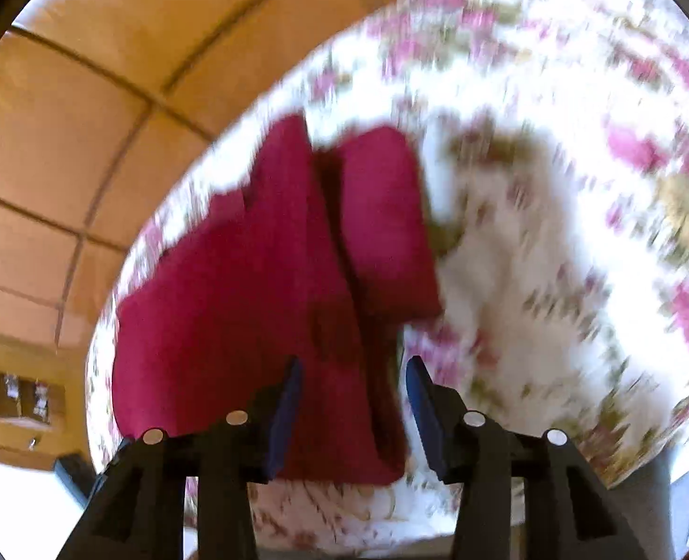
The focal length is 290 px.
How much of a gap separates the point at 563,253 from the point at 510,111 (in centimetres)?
11.8

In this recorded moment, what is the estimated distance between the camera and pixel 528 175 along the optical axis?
0.146m

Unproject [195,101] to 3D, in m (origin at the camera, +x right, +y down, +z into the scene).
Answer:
(-0.257, -0.309, 0.379)

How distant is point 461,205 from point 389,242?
0.058 meters

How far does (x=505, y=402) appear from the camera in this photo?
122 mm

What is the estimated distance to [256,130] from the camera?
32.4cm

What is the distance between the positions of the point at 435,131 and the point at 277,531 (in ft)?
1.119

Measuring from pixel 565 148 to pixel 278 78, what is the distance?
0.454 metres

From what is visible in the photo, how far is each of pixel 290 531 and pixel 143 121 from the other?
1.986 feet

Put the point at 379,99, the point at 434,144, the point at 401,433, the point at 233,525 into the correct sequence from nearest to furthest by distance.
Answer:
the point at 233,525, the point at 401,433, the point at 434,144, the point at 379,99

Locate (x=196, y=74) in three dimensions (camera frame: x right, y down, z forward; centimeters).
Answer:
(-24.2, -33.9, 33.7)

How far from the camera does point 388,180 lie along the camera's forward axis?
0.164 meters

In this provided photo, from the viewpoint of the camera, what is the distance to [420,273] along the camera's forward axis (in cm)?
14.1

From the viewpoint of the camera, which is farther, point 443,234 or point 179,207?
point 179,207

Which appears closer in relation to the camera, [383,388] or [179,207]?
[383,388]

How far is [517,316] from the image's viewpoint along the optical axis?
13.1 cm

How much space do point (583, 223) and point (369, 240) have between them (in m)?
0.128

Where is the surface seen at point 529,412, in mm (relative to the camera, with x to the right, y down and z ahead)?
(94, 66, 114)

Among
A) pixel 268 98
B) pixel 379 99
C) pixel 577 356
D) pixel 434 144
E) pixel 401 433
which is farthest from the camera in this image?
pixel 268 98

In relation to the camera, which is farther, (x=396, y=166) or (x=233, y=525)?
(x=396, y=166)

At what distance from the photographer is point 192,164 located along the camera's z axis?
19.07 inches

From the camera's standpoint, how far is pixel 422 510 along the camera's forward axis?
0.127 metres

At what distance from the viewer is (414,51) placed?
0.237 metres
